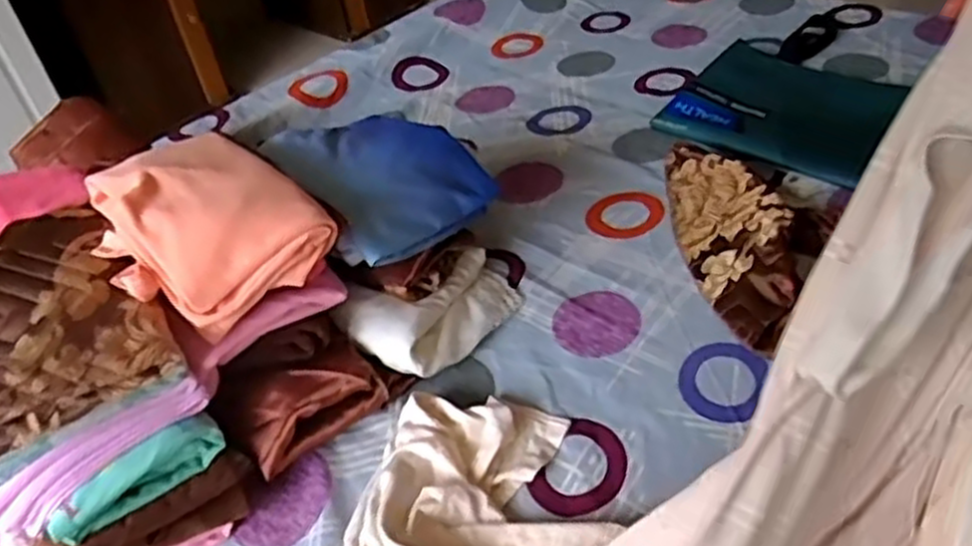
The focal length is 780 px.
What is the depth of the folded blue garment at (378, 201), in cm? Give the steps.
Edge pixels: (291, 129), (395, 263)
True size ≈ 18.1 cm
Size in the image = √((395 − 291)² + (263 − 129)²) = 170 px
Depth = focal length × true size / size in the image = 780 × 18.1 / 170 = 83.0 cm
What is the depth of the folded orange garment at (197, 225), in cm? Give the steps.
Edge pixels: (130, 157), (301, 287)
True size ≈ 19.3 cm
Size in the image = √((301 − 130)² + (287 − 157)²) = 215 px
Depth = focal length × true size / size in the image = 780 × 19.3 / 215 = 70.0 cm
